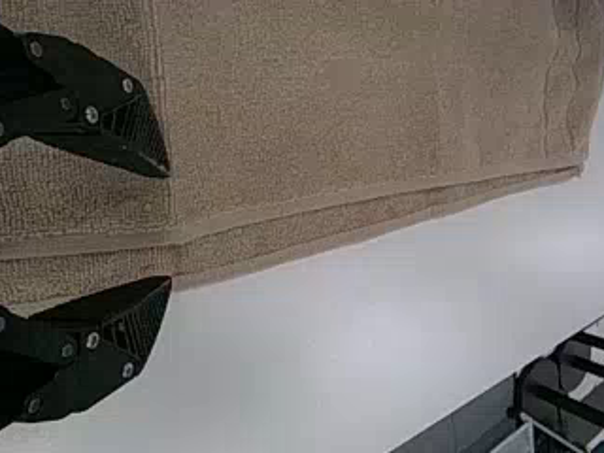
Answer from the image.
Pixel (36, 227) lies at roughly 19.2 cm from the camera.
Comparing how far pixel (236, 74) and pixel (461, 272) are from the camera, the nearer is pixel (236, 74).
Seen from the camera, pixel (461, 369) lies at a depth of 36.0 cm.
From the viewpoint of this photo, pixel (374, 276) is 30.3 cm away.
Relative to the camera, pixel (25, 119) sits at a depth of 12.1 cm.
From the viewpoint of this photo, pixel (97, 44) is 19.5 cm away.
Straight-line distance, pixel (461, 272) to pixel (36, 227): 30.7 cm.
